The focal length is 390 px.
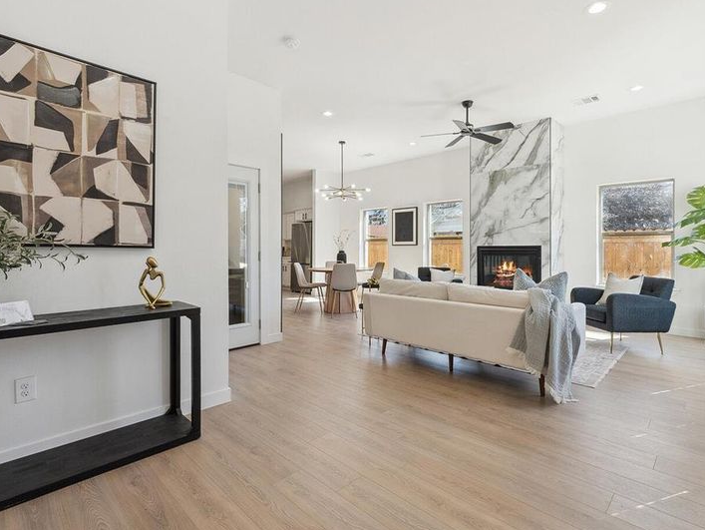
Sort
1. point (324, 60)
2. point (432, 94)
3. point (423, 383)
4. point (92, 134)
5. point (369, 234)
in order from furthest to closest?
1. point (369, 234)
2. point (432, 94)
3. point (324, 60)
4. point (423, 383)
5. point (92, 134)

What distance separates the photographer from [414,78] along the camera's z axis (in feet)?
15.0

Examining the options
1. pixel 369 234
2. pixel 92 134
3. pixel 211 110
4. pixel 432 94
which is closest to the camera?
pixel 92 134

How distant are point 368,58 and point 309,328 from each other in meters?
3.64

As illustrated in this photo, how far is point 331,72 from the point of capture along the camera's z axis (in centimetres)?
443

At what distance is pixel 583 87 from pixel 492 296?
3.34m

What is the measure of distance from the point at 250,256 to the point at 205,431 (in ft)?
8.06

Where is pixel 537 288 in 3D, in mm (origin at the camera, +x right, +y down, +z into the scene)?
(1470, 189, 3098)

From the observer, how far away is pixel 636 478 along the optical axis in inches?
78.2

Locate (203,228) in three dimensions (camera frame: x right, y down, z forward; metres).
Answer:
(-1.09, -0.27, 2.89)

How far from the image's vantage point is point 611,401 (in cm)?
299

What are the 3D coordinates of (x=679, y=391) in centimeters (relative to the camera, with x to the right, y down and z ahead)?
(267, 103, 320)

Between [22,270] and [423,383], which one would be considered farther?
[423,383]

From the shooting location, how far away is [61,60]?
2.21 meters

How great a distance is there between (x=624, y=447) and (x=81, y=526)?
2.80 meters

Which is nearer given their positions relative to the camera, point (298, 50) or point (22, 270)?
point (22, 270)

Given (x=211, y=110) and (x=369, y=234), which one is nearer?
(x=211, y=110)

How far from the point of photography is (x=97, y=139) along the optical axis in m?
2.35

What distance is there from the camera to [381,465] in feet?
6.98

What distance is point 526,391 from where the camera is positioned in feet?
10.6

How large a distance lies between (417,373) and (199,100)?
2939 mm

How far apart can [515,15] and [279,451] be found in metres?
3.84

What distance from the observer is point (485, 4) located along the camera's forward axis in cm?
319
